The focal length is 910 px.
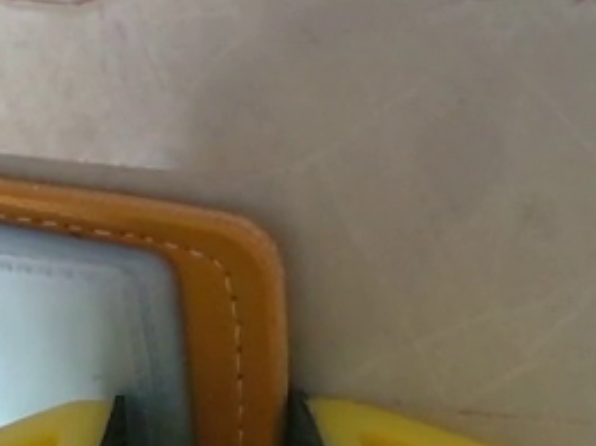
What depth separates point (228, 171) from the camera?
84 millimetres

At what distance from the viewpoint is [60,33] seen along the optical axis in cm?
8.2

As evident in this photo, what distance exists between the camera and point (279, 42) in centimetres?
7.6

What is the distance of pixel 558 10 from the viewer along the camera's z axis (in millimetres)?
68

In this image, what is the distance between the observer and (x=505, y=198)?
0.252 ft

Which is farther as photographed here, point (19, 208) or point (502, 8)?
point (19, 208)

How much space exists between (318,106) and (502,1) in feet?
0.058

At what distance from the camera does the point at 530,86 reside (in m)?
0.072

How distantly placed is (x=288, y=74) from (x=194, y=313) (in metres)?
0.023

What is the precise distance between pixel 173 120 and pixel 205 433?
0.097 ft

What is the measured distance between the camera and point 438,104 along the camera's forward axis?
7.5 cm

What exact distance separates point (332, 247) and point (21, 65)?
0.113 ft

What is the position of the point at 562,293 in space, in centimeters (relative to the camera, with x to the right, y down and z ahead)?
(2.2, 0.6, 7.9)

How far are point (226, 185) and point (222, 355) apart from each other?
1.5 cm

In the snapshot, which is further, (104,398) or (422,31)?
(104,398)

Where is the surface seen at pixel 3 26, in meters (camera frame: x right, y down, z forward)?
(-0.028, -0.019, 0.084)

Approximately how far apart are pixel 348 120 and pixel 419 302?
1.8 centimetres

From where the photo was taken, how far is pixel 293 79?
3.04 inches

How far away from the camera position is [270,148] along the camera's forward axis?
81 millimetres

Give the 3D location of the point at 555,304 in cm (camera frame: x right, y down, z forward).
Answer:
(2.1, 0.7, 8.0)
